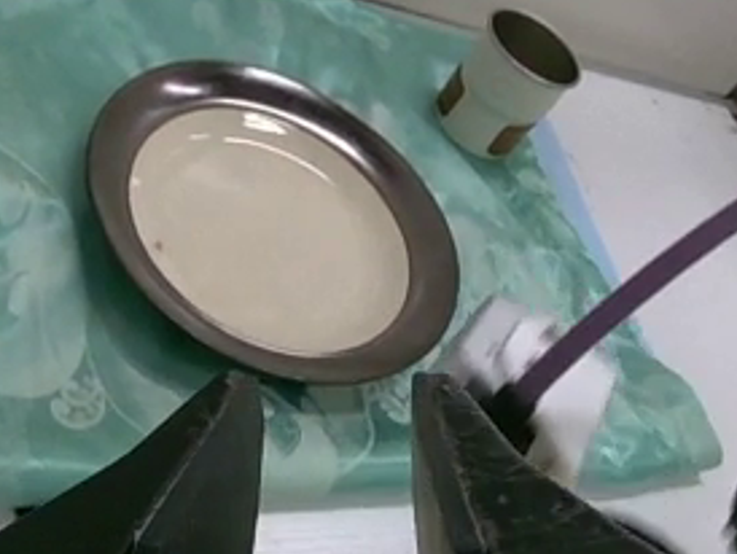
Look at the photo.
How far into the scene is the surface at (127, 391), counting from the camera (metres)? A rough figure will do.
0.49 metres.
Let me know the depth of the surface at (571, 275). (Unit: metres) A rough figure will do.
0.71 metres.
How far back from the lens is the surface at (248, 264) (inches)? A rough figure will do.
23 inches.
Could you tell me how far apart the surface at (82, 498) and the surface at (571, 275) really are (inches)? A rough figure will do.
25 inches.
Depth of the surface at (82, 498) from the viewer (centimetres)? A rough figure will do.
10 centimetres.
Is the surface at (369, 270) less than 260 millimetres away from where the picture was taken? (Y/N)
N.
